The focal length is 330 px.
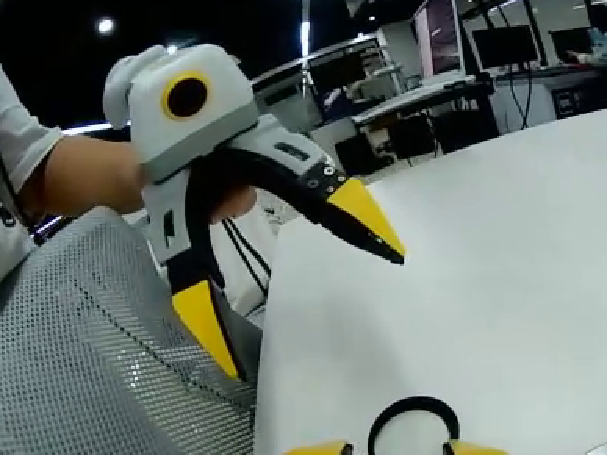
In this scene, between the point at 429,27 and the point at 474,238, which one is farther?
the point at 429,27

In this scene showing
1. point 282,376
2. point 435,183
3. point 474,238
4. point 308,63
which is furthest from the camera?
point 308,63

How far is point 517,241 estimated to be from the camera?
0.218 metres

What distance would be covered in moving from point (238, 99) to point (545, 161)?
1.206 ft

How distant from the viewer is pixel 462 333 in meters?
0.166

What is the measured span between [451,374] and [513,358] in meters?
0.035

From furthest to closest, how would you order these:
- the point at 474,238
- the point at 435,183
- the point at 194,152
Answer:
the point at 435,183 > the point at 474,238 > the point at 194,152

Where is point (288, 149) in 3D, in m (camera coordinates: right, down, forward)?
(-0.010, -0.046, 0.191)

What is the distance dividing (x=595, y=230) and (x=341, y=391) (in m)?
0.223

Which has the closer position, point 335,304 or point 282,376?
point 282,376

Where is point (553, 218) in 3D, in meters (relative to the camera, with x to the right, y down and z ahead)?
(0.206, -0.017, 0.221)

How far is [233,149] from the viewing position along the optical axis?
0.199 m

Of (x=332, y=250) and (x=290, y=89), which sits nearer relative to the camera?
(x=332, y=250)

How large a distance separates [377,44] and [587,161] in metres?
5.046

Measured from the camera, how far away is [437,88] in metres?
0.577

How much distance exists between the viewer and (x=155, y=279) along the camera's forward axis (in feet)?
0.844

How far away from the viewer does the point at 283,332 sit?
10.31 inches

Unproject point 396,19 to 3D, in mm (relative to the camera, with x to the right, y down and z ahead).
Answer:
(1160, -3297, 4264)

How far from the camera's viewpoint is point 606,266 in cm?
14.5

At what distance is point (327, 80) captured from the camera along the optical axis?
3.200m

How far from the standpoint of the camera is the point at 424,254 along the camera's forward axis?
26.5 cm

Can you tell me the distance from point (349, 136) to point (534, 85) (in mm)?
2278

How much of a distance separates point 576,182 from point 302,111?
4.707 m
